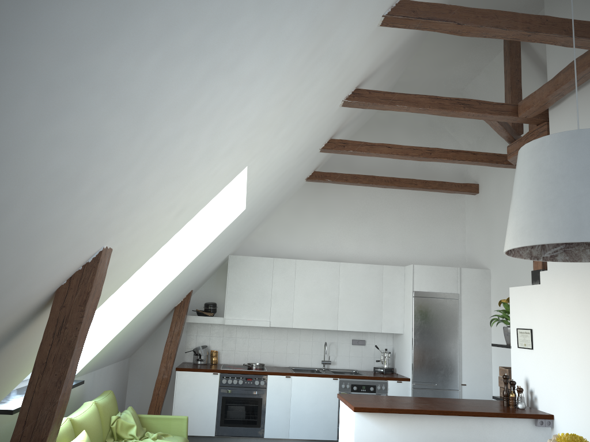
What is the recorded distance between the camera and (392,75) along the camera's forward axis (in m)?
5.94

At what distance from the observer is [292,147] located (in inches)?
170

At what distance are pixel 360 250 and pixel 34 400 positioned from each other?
5.66 metres

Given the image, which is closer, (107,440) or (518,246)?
(518,246)

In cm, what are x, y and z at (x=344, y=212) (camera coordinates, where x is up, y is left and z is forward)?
(12, -73, 753)

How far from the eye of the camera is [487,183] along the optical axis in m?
7.10

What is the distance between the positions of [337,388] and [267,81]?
484cm

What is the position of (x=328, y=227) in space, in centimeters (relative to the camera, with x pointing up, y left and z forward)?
(-9, -48, 747)

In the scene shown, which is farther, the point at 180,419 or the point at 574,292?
the point at 180,419

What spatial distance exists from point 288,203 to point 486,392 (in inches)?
144

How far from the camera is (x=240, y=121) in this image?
2.55m

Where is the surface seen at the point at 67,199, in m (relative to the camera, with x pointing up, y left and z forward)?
(0.07, 0.75, 1.68)

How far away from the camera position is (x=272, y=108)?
2851mm

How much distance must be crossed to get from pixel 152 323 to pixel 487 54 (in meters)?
5.06

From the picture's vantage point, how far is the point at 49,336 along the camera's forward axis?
2254 millimetres

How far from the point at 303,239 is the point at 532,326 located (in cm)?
350

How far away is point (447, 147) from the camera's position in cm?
789

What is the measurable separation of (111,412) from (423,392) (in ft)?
12.4

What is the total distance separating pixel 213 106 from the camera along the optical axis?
6.85 feet

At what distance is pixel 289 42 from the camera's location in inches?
87.8

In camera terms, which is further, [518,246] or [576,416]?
[576,416]

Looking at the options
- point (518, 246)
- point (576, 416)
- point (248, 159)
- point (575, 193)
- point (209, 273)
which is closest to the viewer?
point (575, 193)

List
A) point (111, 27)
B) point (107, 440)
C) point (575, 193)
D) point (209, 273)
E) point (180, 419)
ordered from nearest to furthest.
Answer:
point (111, 27), point (575, 193), point (107, 440), point (180, 419), point (209, 273)
